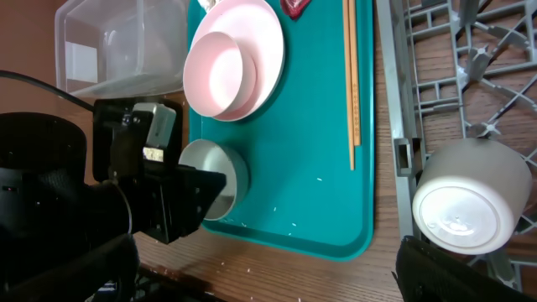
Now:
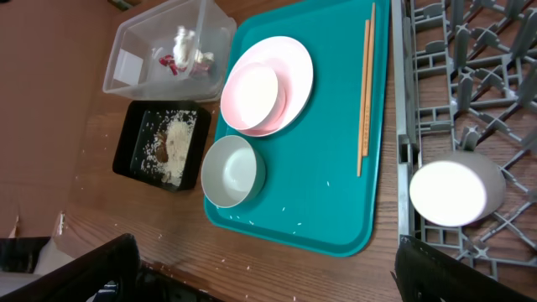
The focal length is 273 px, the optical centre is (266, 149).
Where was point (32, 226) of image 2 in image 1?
hidden
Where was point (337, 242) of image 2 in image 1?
[337, 242]
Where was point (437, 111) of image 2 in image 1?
[440, 84]
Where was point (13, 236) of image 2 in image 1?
hidden
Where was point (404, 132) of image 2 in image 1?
[400, 132]
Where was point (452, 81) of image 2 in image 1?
[458, 43]
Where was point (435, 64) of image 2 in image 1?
[434, 20]
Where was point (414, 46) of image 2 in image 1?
[406, 2]
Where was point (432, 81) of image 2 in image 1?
[432, 44]
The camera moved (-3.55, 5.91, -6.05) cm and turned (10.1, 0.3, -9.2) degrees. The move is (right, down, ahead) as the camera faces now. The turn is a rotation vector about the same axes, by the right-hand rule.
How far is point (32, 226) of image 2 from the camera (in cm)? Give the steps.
Match in image 1: hidden, so can't triangulate
Depth by eye ≈ 79.1 cm
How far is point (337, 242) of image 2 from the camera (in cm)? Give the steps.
Match in image 1: (337, 242)
Lens distortion: small
Corrected for the turn = (337, 242) rotated by (-10.1, -0.3, 9.2) degrees = (320, 311)
Disparity in y = 311 - 242 = 69 px
Pixels from centre = 311 - 149 = 162 px
Depth = (focal length * move down - pixels from centre * move ahead) / disparity = (273 * 5.91 - 162 * (-6.05)) / 69 = (1613.43 - (-980.1)) / 69 = 2593.53 / 69 = 37.6 cm
